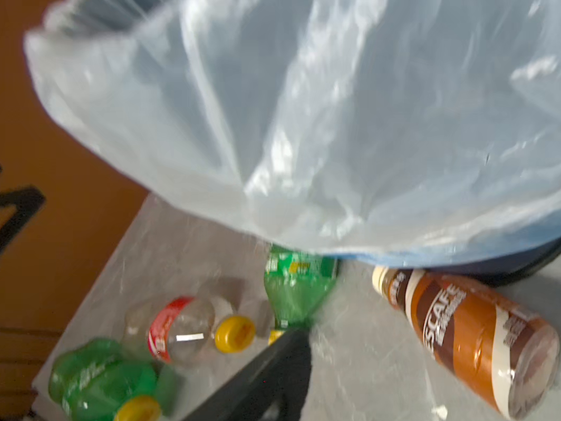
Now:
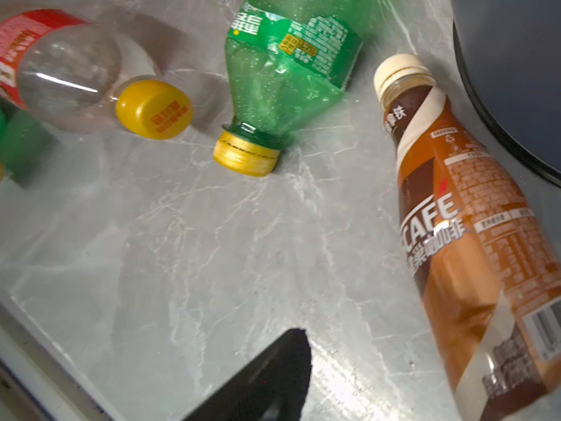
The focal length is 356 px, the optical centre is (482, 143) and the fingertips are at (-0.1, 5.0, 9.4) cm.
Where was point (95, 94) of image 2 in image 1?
[203, 338]
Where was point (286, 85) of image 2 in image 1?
[302, 289]
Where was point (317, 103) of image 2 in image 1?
[322, 292]
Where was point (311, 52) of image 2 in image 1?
[306, 266]
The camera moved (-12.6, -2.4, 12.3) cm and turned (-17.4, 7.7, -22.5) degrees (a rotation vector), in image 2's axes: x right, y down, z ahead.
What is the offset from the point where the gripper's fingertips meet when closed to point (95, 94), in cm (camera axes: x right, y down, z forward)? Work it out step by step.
Same point in image 1: (203, 338)
Lens distortion: small
Without the rotation = (203, 338) rotated by (17.4, -7.7, 22.5) degrees = (103, 100)
Shift in x = 103 - 95 = 8 px, too small to triangulate
Estimated depth ≈ 21.1 cm
Right of the camera ≈ -23.0 cm
Down from the camera ≈ -2.7 cm
From the fingertips = (right, down, depth) - fingertips = (-23.0, -2.7, 21.1) - (-0.1, 5.0, 9.4) = (-22.9, -7.7, 11.7) cm
Between the fingers? no
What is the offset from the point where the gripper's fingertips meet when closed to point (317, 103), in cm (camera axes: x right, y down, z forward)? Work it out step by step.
Same point in image 1: (322, 292)
Lens distortion: small
Without the rotation = (322, 292) rotated by (17.4, -7.7, 22.5) degrees = (245, 103)
Shift in x = 245 - 317 = -72 px
Pixels from centre = 245 - 482 = -237 px
Depth = (focal length * move right - pixels from centre * move ahead) / shift = (356 * (-12.6) - (-237) * 12.3) / (-72) = (-4485.6 - (-2915.1)) / (-72) = -1570.5 / (-72) = 21.8 cm
Right of the camera = (x - centre x) * depth / focal length = (317 - 482) * 21.8 / 356 = -10.1 cm
Down from the camera = (y - centre y) * depth / focal length = (103 - 143) * 21.8 / 356 = -2.4 cm
From the fingertips = (right, down, depth) - fingertips = (-10.1, -2.4, 21.8) - (-0.1, 5.0, 9.4) = (-10.0, -7.4, 12.4) cm
Between the fingers? no
